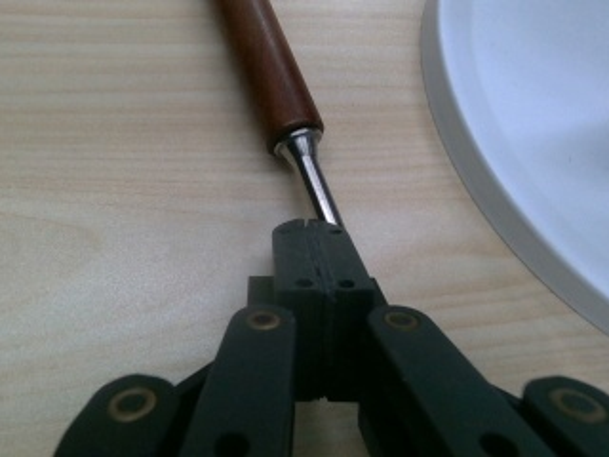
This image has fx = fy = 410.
Relative to the camera, point (259, 174) sits at a depth of twelve centimetres.
Of point (482, 59) and the wooden-handled ladle at (282, 90), the one sitting further away is point (482, 59).
The camera sees point (236, 355) at a depth of six centimetres.
In this photo, of point (303, 280) and point (606, 120), the one closer to the camera is point (303, 280).
Looking through the camera, point (124, 96) is about twelve centimetres away.
By my estimate, point (440, 296) is twelve centimetres from the camera.
